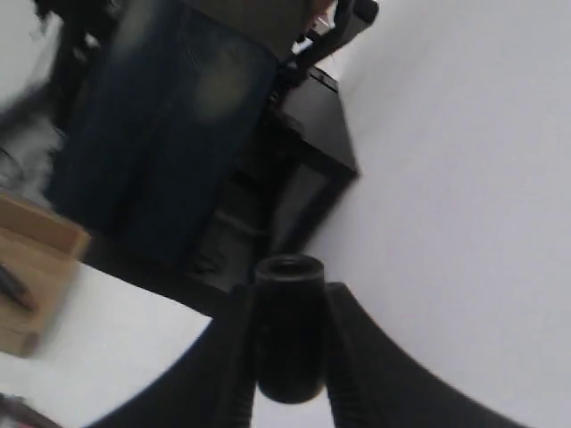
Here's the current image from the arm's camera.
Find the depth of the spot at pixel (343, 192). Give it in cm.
141.8 centimeters or so.
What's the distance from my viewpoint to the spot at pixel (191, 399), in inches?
About 2.6 inches from the camera.
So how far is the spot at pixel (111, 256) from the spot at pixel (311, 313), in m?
Just about 0.529 meters.
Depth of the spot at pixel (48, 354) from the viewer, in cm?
Its depth is about 44.2 centimeters.
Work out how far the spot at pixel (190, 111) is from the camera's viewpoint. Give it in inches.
42.1 inches from the camera.
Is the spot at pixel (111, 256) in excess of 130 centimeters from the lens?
No.
